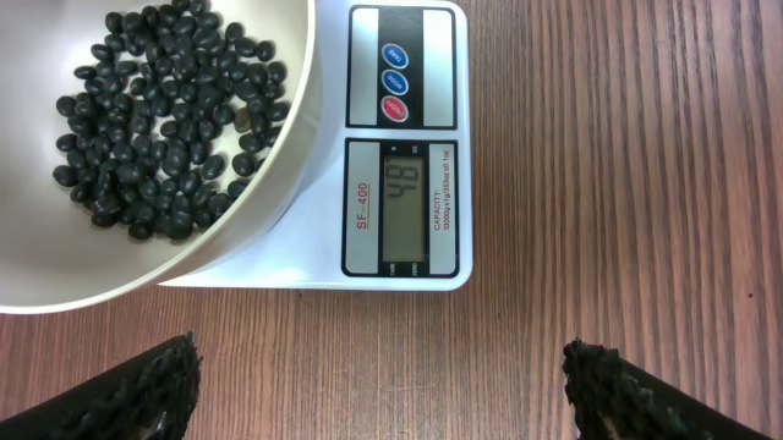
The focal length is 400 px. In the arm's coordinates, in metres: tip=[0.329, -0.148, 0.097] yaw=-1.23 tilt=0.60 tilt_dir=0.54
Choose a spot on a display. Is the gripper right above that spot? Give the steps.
Display: pixel (404, 166)
Spot straight below the gripper: (419, 316)
Gap right in the picture ~ -0.006 m
Gap up in the picture ~ 0.073 m
Picture right, in the arm's axes = (cos(yaw), sin(yaw)) = (cos(-1.23), sin(-1.23)) = (0.334, -0.942)
Picture up, in the arm's axes = (-sin(yaw), cos(yaw)) = (0.942, 0.334)
Move = gap right * picture right + gap up * picture up = -0.006 * (0.334, -0.942) + 0.073 * (0.942, 0.334) = (0.067, 0.030) m
Target = tip + move = (0.329, -0.148) + (0.067, 0.030) = (0.396, -0.118) m
Length of the move = sqrt(0.067**2 + 0.030**2) = 0.073 m
Lined up (within 0.02 m)? 0.073 >= 0.02, so no
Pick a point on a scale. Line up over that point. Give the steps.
Scale: pixel (371, 232)
Spot straight below the gripper: (419, 316)
Gap right in the picture ~ -0.022 m
Gap up in the picture ~ 0.041 m
Picture right, in the arm's axes = (cos(yaw), sin(yaw)) = (cos(-1.23), sin(-1.23)) = (0.334, -0.942)
Picture up, in the arm's axes = (-sin(yaw), cos(yaw)) = (0.942, 0.334)
Move = gap right * picture right + gap up * picture up = -0.022 * (0.334, -0.942) + 0.041 * (0.942, 0.334) = (0.031, 0.034) m
Target = tip + move = (0.329, -0.148) + (0.031, 0.034) = (0.360, -0.114) m
Length of the move = sqrt(0.031**2 + 0.034**2) = 0.046 m
Lined up already (within 0.02 m)? 0.046 >= 0.02, so no
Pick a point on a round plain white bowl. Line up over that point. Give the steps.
Round plain white bowl: pixel (71, 264)
Spot straight below the gripper: (419, 316)
Gap right in the picture ~ -0.135 m
Gap up in the picture ~ 0.023 m
Picture right, in the arm's axes = (cos(yaw), sin(yaw)) = (cos(-1.23), sin(-1.23)) = (0.334, -0.942)
Picture up, in the arm's axes = (-sin(yaw), cos(yaw)) = (0.942, 0.334)
Move = gap right * picture right + gap up * picture up = -0.135 * (0.334, -0.942) + 0.023 * (0.942, 0.334) = (-0.023, 0.135) m
Target = tip + move = (0.329, -0.148) + (-0.023, 0.135) = (0.306, -0.013) m
Length of the move = sqrt((-0.023)**2 + 0.135**2) = 0.137 m
Lined up already (within 0.02 m)? 0.137 >= 0.02, so no
